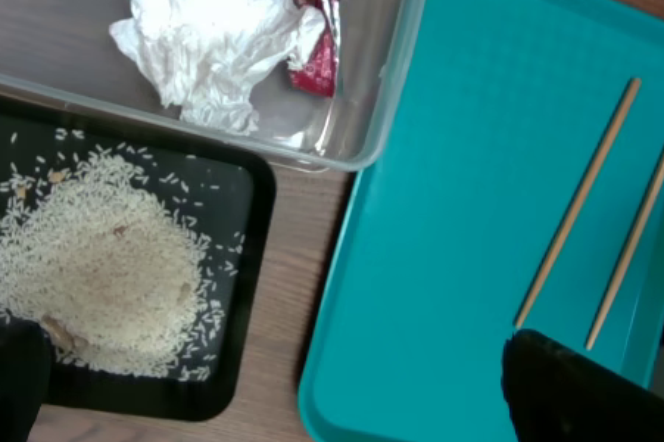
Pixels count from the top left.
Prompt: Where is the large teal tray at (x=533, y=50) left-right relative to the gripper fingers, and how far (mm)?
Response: 217 mm to the right.

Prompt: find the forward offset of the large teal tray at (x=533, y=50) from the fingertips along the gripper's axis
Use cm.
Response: 34 cm.

